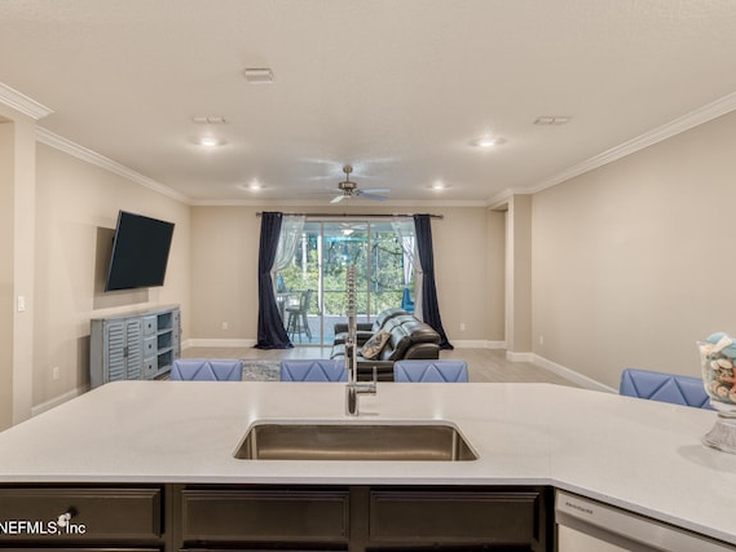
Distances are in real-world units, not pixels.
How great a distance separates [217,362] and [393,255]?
514cm

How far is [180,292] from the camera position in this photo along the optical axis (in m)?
6.70

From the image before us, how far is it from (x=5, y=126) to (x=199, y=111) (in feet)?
4.53

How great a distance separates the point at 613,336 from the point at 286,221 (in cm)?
521

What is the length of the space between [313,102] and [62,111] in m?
2.04

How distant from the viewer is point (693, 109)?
3167 millimetres

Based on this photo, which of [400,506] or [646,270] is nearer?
[400,506]

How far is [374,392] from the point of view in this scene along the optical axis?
5.38ft

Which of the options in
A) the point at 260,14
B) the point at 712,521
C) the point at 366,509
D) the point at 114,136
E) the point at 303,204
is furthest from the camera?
the point at 303,204

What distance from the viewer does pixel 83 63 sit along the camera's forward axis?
7.93ft

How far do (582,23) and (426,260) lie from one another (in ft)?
16.8

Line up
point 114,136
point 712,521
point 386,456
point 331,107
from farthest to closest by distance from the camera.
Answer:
point 114,136 > point 331,107 > point 386,456 > point 712,521

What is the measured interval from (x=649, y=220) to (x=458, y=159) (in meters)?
1.96

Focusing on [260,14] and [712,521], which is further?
[260,14]

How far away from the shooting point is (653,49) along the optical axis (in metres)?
2.31

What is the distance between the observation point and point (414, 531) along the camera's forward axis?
1.17m

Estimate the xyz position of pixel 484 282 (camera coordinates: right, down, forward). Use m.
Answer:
(2.12, 0.12, 7.29)

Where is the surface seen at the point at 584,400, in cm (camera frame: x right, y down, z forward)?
(100, 57, 186)

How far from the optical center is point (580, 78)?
8.70 feet

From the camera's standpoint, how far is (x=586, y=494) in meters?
1.08

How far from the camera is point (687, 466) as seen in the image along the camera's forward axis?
1202 mm

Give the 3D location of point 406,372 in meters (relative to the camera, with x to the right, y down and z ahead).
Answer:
(0.23, 0.59, 2.43)

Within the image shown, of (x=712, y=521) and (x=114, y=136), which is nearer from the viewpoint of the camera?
(x=712, y=521)
